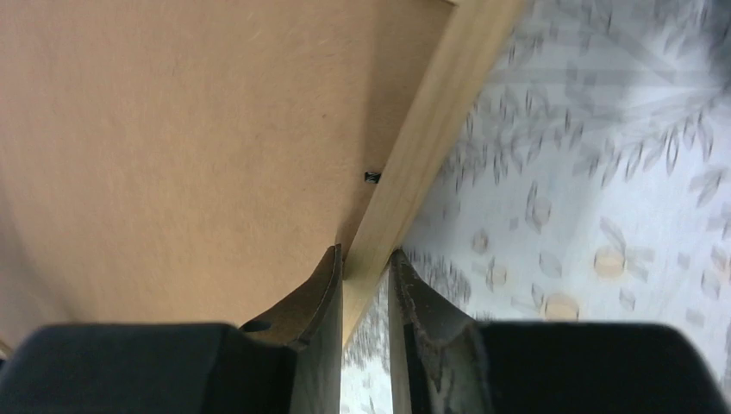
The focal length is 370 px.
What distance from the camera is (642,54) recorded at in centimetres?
10.0

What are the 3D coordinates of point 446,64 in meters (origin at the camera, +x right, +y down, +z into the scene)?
(0.024, -0.046, 0.117)

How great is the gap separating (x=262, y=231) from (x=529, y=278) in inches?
4.56

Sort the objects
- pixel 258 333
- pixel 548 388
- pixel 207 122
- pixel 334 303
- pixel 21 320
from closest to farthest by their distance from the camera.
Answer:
pixel 548 388, pixel 258 333, pixel 334 303, pixel 207 122, pixel 21 320

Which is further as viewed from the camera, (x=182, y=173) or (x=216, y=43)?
(x=182, y=173)

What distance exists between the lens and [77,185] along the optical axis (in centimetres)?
22.5

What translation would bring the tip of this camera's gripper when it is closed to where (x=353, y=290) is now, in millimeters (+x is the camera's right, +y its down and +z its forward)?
(-6, 14, 2)

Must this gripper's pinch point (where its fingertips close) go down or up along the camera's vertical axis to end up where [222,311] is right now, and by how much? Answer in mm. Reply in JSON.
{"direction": "down", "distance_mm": 38}

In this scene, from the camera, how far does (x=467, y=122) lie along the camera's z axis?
4.88 inches

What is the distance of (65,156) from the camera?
0.719ft

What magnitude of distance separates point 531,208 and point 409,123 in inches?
1.97

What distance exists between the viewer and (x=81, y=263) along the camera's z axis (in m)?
0.253

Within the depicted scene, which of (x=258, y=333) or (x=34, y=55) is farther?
(x=34, y=55)

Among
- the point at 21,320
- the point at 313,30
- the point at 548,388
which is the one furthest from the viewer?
the point at 21,320

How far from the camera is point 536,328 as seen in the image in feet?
0.108

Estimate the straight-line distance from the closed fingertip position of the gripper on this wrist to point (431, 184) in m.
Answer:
0.039

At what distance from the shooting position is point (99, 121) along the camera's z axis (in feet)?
0.643

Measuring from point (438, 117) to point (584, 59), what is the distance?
0.044 meters

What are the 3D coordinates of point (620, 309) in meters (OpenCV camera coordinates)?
(0.084, 0.033, 0.123)

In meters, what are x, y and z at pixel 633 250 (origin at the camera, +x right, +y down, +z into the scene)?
(0.083, 0.012, 0.116)

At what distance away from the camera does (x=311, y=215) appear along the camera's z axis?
0.160 m

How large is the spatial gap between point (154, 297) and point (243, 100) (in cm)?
15.2

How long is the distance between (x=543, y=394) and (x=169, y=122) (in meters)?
0.192

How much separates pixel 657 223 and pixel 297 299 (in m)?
0.107

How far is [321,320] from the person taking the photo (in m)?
0.079

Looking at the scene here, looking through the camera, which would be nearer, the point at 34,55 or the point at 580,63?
the point at 580,63

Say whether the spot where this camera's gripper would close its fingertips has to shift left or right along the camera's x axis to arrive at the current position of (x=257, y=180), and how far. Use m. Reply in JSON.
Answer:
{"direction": "left", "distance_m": 0.049}
